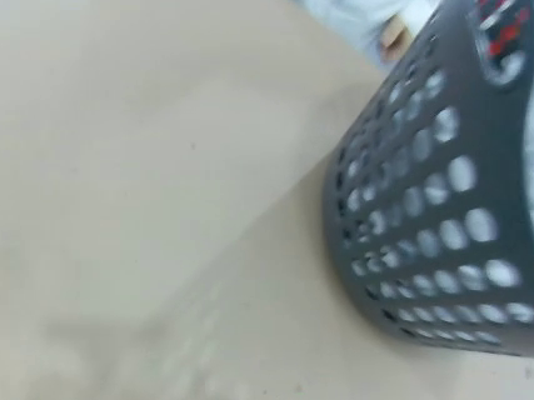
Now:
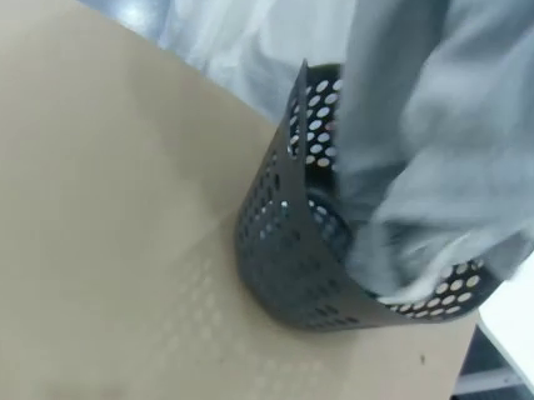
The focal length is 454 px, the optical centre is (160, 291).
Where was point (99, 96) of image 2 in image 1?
[121, 2]
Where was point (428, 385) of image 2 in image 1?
out of view
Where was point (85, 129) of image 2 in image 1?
[100, 44]
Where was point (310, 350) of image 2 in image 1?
[415, 370]
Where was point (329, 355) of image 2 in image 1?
[436, 376]
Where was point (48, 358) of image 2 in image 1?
[42, 391]
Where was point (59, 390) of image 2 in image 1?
out of view
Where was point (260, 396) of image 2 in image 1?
out of view
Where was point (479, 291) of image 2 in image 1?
out of view
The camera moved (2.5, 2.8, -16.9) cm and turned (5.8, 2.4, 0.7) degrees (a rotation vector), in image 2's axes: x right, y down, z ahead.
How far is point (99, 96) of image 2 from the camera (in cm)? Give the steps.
In image 1: (121, 2)
Lens distortion: too large to triangulate
Depth by eye: about 52.8 cm
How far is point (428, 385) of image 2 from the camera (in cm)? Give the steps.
In image 1: out of view, so can't triangulate
Depth by eye: about 52.2 cm
